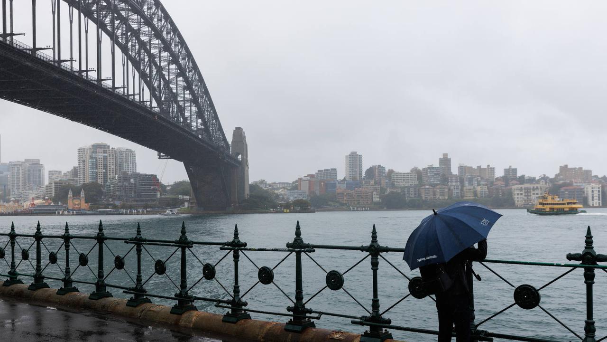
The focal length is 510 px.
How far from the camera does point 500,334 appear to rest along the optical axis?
14.1ft

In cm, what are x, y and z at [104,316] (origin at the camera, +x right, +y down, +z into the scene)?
(-239, 175, 614)

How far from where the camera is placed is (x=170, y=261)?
27859 millimetres

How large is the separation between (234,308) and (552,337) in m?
11.7

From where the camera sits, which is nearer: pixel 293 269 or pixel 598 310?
pixel 598 310

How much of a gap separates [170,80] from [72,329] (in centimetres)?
6739

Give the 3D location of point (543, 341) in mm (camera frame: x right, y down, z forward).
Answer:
(1791, 1274, 3816)

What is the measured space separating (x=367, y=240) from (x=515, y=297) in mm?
38631

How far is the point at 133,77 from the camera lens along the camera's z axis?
2157 inches

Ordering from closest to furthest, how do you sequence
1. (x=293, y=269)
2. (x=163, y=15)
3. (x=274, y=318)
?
(x=274, y=318) → (x=293, y=269) → (x=163, y=15)

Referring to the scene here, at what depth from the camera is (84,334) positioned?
532 cm

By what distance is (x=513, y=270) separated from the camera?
2539 cm

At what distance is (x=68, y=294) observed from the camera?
6988mm

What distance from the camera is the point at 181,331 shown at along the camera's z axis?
5426 millimetres

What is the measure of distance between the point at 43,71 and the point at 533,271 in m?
28.7

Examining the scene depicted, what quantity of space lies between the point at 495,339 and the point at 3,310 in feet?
38.6

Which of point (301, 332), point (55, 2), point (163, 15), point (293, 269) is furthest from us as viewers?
point (163, 15)

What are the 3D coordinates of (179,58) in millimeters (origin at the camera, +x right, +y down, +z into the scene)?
(-17104, -15410, 70188)

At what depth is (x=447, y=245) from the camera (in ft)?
11.1

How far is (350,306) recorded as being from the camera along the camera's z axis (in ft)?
58.1

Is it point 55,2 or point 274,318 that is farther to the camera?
point 55,2

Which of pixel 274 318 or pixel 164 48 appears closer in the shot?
pixel 274 318

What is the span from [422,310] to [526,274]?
32.1 feet
